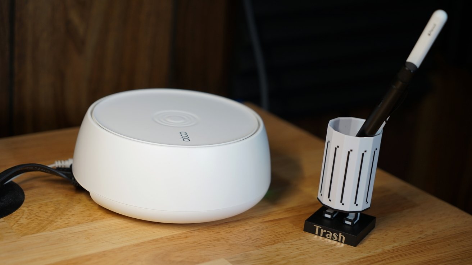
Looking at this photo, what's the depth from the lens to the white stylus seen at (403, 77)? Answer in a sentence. It's about 20.2 inches away.
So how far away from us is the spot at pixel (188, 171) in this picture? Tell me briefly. Maybe 20.8 inches.
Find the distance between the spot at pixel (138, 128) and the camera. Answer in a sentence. It's roughly 21.8 inches from the lens.
